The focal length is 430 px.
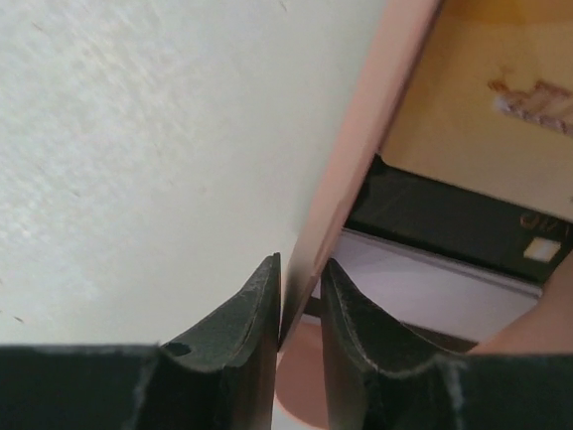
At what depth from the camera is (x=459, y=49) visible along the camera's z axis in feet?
0.335

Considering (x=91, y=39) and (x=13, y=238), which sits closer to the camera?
(x=91, y=39)

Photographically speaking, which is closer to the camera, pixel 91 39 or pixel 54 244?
pixel 91 39

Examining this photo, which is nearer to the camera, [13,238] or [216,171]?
[216,171]

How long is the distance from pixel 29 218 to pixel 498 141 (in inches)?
6.56

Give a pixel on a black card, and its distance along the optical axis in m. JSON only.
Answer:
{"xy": [446, 219], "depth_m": 0.151}

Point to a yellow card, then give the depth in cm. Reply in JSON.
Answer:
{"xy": [565, 105], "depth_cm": 10.8}

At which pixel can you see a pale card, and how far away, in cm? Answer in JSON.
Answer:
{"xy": [431, 291], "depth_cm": 16.8}

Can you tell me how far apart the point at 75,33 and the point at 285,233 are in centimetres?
9.4

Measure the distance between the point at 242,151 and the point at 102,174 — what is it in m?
0.051

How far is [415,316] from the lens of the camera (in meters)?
0.178

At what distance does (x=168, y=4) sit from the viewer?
0.119m

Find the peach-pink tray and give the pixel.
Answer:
(366,115)

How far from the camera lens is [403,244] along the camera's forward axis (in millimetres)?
159

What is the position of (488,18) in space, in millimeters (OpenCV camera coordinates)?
(47, -46, 98)

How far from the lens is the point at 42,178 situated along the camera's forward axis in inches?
6.14

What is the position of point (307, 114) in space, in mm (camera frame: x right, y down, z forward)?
(7, -32, 137)

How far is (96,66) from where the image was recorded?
0.131m

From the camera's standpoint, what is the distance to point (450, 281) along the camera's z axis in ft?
0.538

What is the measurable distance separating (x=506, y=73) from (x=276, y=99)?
66mm

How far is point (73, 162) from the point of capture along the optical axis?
0.496ft
